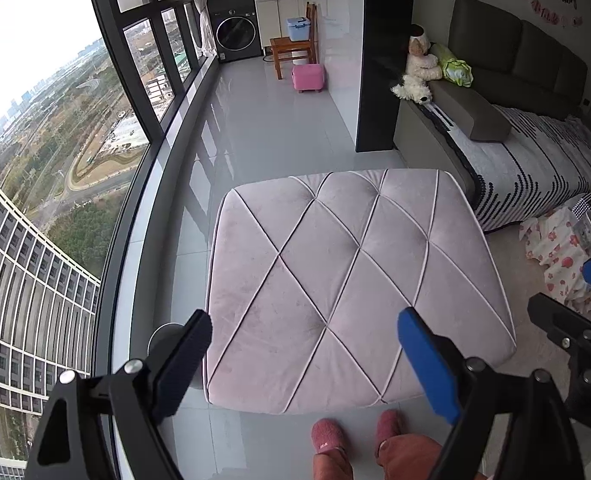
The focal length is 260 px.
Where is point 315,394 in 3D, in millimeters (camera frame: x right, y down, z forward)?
(30, 256, 387)

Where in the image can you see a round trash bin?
(161, 335)

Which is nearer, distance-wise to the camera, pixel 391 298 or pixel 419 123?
pixel 391 298

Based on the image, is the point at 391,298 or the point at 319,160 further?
the point at 319,160

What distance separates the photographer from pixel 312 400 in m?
0.383

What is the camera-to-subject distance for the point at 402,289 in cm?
46.9

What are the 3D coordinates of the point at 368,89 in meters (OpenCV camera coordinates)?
(0.392, -0.826, 1.251)

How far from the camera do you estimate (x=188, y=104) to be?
188.9 cm

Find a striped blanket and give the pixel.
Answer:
(538, 165)

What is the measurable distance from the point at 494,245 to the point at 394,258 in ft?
3.666

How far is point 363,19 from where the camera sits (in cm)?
89.1

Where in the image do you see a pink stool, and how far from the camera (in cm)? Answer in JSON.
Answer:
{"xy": [307, 76], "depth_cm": 200.5}

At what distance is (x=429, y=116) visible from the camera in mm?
1153

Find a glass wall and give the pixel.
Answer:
(88,179)

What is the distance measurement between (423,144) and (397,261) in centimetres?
99.2

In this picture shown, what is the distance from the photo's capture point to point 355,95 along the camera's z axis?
4.523 ft

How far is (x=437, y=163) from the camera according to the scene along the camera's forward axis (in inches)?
43.95

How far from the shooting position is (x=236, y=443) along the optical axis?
0.799 metres

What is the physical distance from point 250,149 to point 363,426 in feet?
5.642

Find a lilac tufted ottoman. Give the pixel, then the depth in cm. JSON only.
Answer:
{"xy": [346, 264], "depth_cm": 51.3}

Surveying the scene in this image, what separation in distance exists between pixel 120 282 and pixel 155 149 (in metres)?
0.962

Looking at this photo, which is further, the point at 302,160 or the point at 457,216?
the point at 302,160
